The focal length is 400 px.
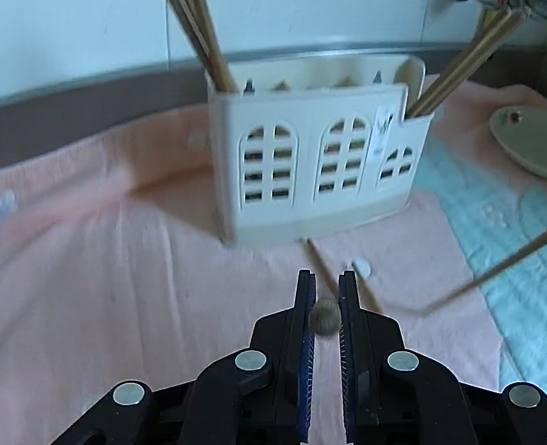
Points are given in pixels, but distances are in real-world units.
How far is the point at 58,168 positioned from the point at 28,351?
0.187 m

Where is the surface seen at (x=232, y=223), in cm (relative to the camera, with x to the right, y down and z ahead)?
(-3.4, 0.1, 33.1)

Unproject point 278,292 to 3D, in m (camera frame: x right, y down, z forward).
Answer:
(0.004, 0.055, 0.311)

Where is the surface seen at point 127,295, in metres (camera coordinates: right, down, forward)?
(-0.119, 0.060, 0.300)

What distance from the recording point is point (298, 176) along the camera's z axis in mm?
309

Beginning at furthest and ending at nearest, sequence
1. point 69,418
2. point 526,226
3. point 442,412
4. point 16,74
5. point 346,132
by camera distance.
point 526,226
point 16,74
point 346,132
point 69,418
point 442,412

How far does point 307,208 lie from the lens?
33.6 centimetres

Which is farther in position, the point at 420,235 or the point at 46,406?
the point at 420,235

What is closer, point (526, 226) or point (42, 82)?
point (42, 82)

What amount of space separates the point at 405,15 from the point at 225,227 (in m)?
0.349

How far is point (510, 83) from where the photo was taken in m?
0.539

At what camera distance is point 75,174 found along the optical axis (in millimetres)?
359

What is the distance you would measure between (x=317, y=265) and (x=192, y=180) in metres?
0.165

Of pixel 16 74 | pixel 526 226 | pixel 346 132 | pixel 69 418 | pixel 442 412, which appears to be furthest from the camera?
pixel 526 226

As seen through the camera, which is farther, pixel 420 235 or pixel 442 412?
pixel 420 235

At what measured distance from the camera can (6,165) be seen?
34.3 centimetres

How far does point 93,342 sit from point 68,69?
0.848ft

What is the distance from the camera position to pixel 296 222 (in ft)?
1.122

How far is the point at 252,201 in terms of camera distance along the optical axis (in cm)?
31.8

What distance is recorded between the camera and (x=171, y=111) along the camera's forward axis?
0.379m

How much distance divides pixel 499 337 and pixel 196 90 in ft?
1.186

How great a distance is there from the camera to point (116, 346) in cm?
26.5

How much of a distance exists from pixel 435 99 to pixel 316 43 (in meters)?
0.184
